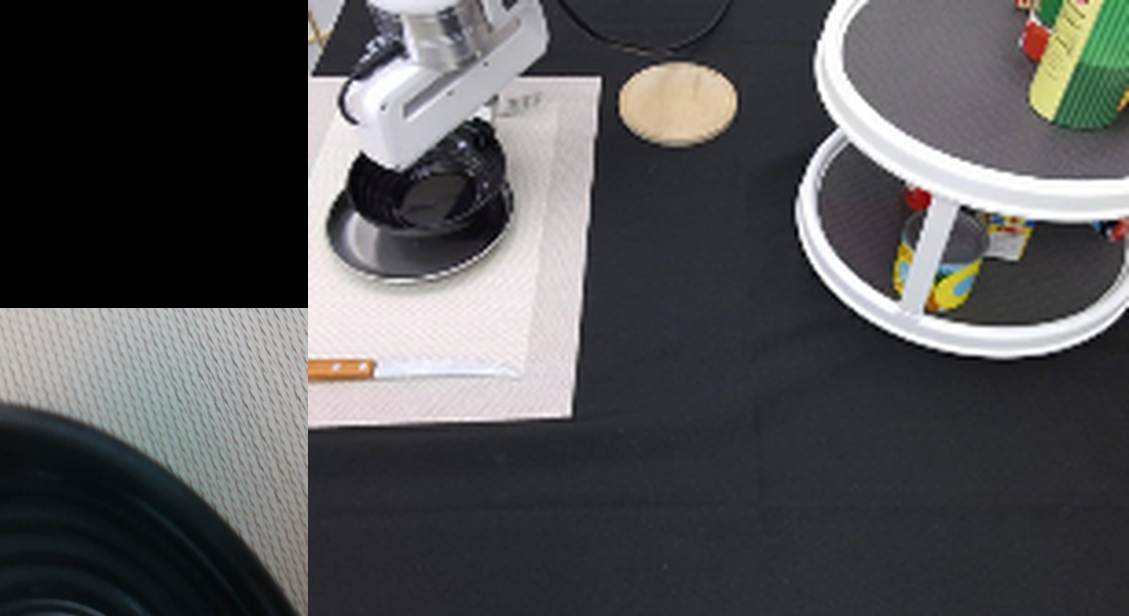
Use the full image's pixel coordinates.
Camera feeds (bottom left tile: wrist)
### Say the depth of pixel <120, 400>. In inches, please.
The range from the camera to pixel <120, 400> is 3.9 inches.

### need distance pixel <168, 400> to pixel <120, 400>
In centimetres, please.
A straight line from pixel <168, 400> to pixel <120, 400> would be 1.4 centimetres long.

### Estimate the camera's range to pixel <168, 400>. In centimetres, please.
Pixel <168, 400> sits 10.1 centimetres from the camera.

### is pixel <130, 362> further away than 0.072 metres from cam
Yep

